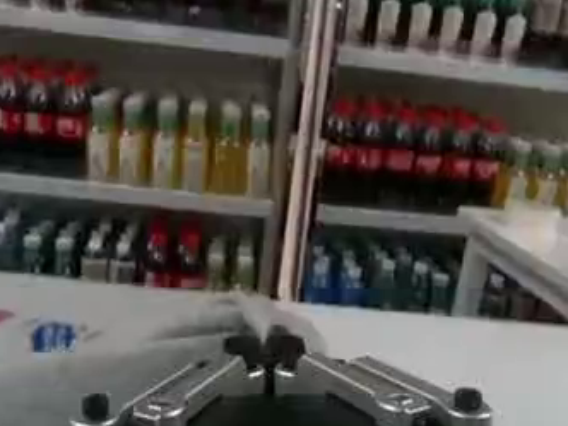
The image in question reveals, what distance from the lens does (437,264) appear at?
1479 millimetres

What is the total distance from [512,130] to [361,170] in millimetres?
606

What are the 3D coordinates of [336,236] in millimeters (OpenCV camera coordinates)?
(139, 66, 1555)

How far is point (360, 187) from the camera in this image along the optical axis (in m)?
1.375

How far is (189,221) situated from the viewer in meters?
1.450

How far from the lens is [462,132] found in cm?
136.1

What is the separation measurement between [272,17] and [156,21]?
263 mm

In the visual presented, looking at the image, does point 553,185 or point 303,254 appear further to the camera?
point 553,185

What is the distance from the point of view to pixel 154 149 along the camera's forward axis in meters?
1.276

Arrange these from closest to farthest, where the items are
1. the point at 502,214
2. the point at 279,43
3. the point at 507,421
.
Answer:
the point at 507,421 < the point at 502,214 < the point at 279,43

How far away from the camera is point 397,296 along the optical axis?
55.25 inches

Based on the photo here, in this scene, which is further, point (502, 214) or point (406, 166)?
point (406, 166)

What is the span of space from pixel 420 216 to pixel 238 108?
1.596ft

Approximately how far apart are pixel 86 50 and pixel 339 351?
1.313 metres

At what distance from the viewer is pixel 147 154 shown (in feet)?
4.247

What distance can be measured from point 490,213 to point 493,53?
0.418m

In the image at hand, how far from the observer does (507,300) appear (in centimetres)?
144.0

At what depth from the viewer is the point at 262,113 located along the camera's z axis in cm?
129.8

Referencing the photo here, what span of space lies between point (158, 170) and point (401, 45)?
0.631m

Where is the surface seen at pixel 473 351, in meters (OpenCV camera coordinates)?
(0.173, 0.127, 0.527)

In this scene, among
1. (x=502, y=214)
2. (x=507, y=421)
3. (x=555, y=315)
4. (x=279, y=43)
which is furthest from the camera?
(x=555, y=315)

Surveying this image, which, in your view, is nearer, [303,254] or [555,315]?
[303,254]

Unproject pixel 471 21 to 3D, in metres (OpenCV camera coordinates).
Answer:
(0.427, -0.438, 1.331)
